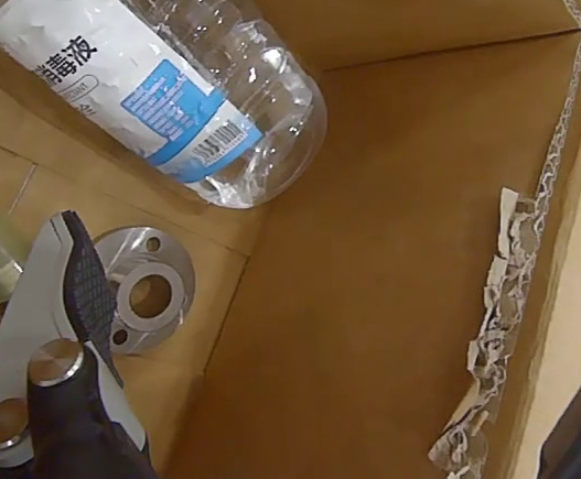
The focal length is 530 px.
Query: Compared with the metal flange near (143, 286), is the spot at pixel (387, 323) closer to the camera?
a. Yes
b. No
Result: a. Yes
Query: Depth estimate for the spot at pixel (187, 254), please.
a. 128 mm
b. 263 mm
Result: b. 263 mm
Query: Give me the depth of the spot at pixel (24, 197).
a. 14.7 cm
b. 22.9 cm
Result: b. 22.9 cm
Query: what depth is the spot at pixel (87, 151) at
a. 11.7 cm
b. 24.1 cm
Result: b. 24.1 cm
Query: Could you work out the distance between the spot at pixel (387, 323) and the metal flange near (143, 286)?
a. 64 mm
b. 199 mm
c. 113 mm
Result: c. 113 mm
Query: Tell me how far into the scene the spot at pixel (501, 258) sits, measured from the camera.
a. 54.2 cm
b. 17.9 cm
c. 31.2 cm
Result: b. 17.9 cm
